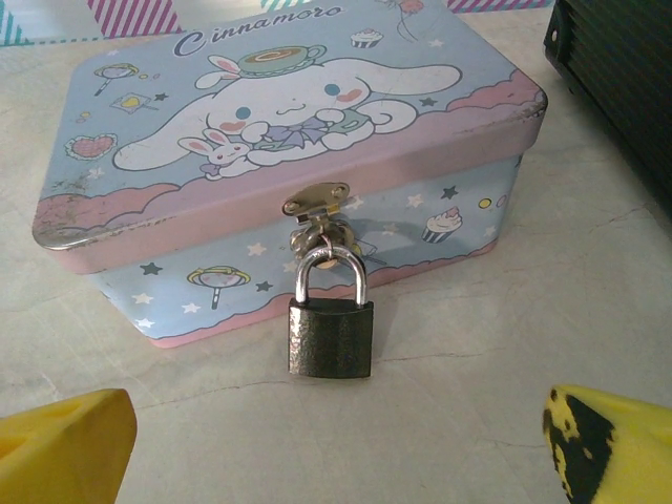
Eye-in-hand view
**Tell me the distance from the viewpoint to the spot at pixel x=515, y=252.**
19.0 centimetres.

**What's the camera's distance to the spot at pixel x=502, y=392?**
15.2 centimetres.

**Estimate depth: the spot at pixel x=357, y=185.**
13.6 centimetres.

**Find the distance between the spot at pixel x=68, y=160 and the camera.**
14.6 centimetres.

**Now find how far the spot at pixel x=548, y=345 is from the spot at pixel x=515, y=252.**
4.7 centimetres.

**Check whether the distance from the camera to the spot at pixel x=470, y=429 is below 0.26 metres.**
Yep.

